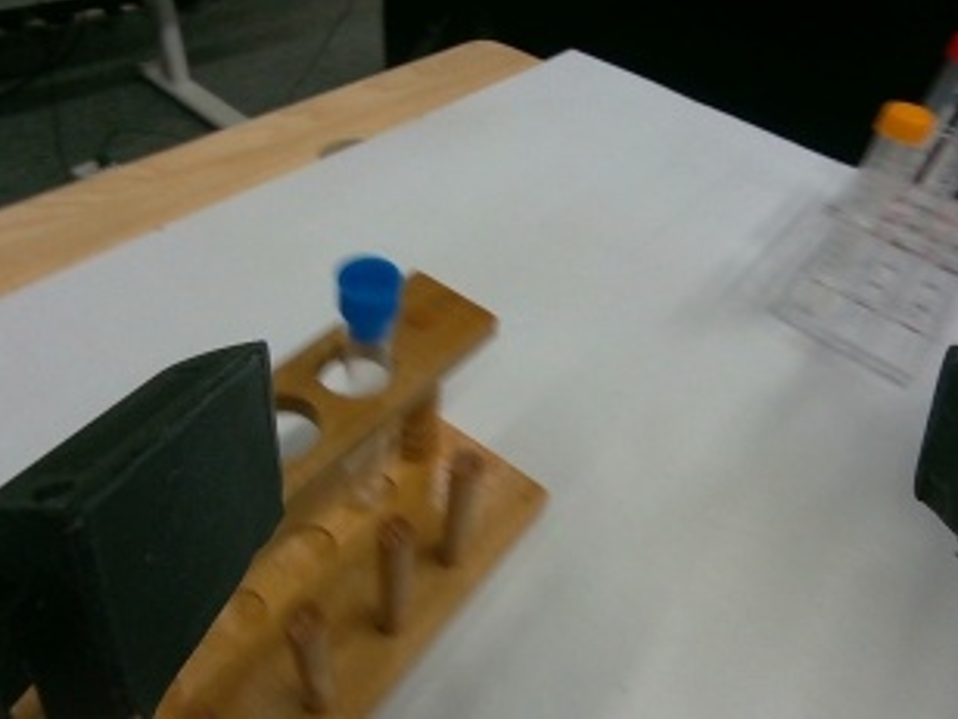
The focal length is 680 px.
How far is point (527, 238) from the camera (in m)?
0.40
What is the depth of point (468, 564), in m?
0.23
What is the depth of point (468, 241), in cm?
38.7
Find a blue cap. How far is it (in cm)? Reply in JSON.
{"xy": [368, 275], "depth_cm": 17.1}
